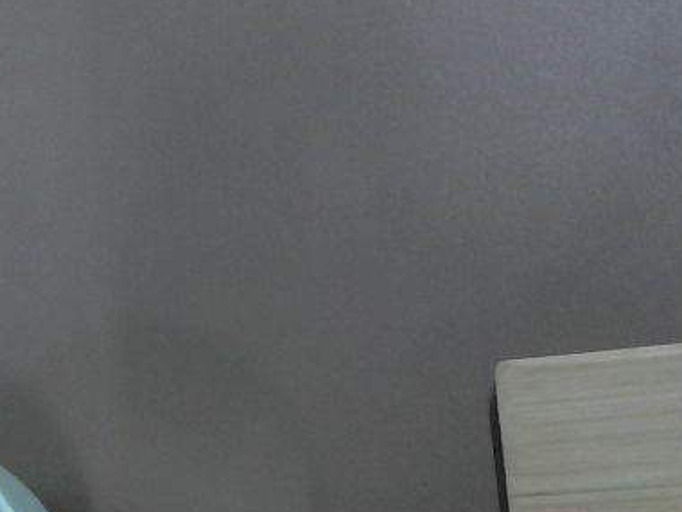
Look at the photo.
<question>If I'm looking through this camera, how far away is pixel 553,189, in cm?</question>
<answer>Looks like 28.4 centimeters.</answer>
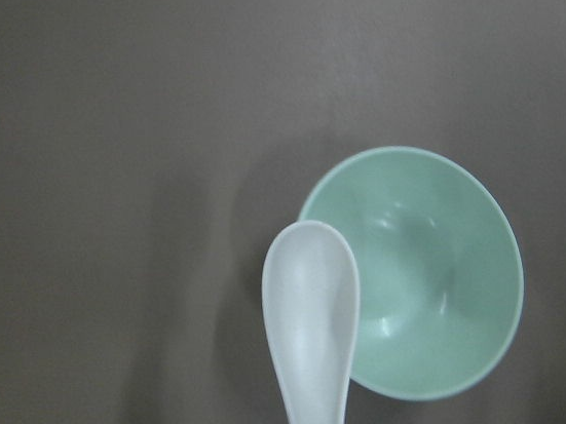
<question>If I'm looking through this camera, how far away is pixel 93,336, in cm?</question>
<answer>Looks like 24.8 centimeters.</answer>
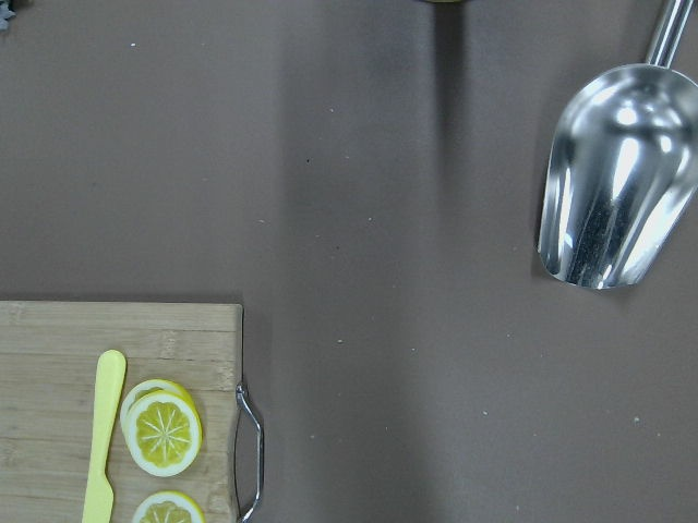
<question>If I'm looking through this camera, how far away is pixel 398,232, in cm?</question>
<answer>Looks like 37.9 centimeters.</answer>
